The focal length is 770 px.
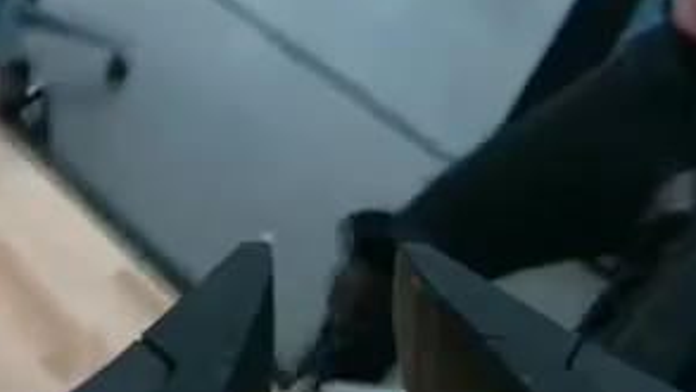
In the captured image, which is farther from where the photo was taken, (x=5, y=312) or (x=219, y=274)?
(x=5, y=312)

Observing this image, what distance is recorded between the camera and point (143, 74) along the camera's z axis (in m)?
1.652

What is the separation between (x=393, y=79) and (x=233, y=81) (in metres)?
0.485

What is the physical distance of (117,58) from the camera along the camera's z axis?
1.650 metres

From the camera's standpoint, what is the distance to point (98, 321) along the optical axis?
441 millimetres

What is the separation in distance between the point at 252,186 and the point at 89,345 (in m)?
1.159

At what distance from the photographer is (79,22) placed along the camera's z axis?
166.7cm

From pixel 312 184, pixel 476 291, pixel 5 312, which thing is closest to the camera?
pixel 476 291

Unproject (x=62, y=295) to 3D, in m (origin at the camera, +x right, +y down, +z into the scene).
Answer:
(-0.167, 0.058, 0.439)

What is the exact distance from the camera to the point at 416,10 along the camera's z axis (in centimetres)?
242.4

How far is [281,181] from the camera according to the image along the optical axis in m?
1.629

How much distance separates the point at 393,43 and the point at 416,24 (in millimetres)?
182

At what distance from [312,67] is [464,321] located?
1915mm

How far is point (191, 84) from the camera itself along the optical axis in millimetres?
1709

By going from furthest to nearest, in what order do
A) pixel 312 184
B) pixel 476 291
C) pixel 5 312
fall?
pixel 312 184 > pixel 5 312 > pixel 476 291

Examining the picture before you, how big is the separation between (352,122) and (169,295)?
56.43 inches

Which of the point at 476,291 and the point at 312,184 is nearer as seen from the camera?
the point at 476,291

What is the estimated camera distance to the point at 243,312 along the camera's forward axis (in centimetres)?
8.3

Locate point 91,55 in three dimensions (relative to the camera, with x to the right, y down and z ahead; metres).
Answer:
(-0.559, -0.304, 1.610)

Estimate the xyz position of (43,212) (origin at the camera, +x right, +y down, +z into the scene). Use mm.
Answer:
(-193, 11, 471)

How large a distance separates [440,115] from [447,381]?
200.3 cm

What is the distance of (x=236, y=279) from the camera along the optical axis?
9.3cm
